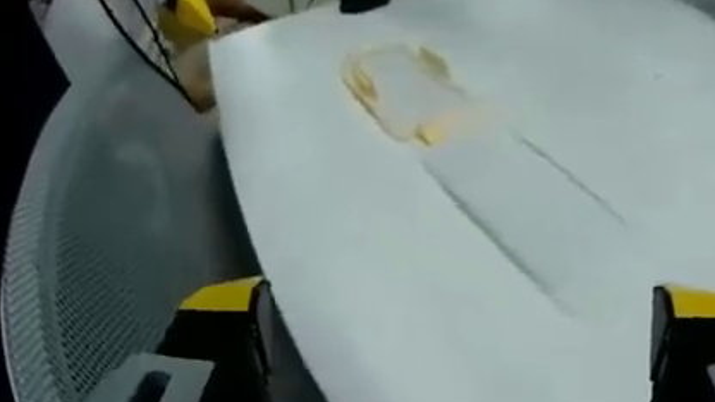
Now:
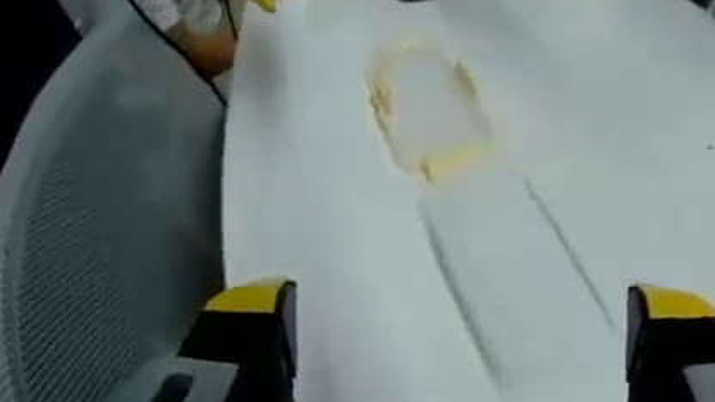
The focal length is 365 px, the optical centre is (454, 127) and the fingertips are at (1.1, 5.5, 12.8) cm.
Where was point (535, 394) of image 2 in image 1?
[577, 293]
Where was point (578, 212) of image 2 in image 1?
[566, 146]
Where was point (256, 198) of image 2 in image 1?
[269, 189]
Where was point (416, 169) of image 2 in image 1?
[412, 137]
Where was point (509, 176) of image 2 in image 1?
[498, 129]
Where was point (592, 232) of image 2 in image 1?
[584, 160]
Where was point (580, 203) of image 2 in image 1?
[565, 139]
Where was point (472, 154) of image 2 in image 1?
[461, 118]
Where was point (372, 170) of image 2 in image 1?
[373, 146]
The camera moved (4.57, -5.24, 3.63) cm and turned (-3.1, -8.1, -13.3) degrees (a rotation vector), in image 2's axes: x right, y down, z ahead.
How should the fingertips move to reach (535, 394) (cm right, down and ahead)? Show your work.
Same point in image 1: (577, 293)
Lens distortion: too large to triangulate
Depth ≈ 20.6 cm
Right of the camera ≈ 5.8 cm
Down from the camera ≈ 19.2 cm
From the fingertips = (right, down, depth) − fingertips = (5.8, 19.2, 20.6) − (1.1, 5.5, 12.8) = (4.7, 13.7, 7.8) cm
Would closing now pinch that exact spot? no
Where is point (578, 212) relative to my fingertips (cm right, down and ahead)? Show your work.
Same point in image 1: (566, 146)
Lens distortion: too large to triangulate
Depth ≈ 32.6 cm
Right of the camera ≈ 11.7 cm
Down from the camera ≈ 8.1 cm
From the fingertips = (right, down, depth) − fingertips = (11.7, 8.1, 32.6) − (1.1, 5.5, 12.8) = (10.6, 2.6, 19.8) cm
Would closing now pinch that exact spot? no
